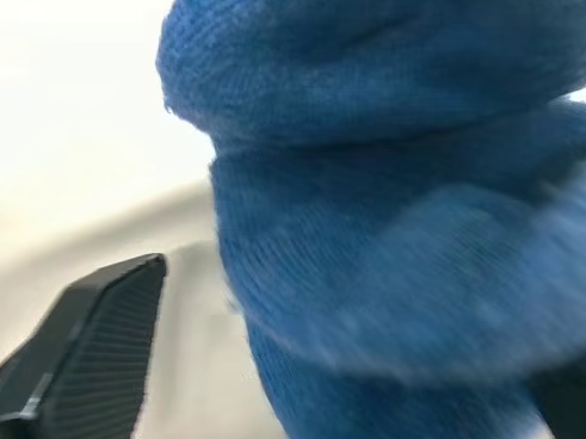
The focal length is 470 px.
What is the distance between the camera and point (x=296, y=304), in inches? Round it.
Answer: 3in
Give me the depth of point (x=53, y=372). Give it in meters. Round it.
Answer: 0.06m
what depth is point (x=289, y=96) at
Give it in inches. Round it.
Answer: 3in
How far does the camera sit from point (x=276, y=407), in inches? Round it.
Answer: 3in
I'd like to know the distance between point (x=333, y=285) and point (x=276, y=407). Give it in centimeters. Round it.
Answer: 3cm
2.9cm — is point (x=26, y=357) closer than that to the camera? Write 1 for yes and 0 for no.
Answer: 0
